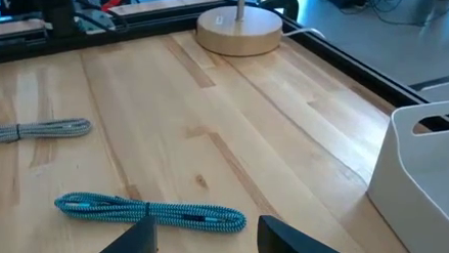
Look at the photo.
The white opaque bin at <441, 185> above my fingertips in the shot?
yes

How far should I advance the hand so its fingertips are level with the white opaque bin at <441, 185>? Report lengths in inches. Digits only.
7.8

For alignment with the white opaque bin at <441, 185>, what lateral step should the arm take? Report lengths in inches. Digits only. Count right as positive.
+9.4

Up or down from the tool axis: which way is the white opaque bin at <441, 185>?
down

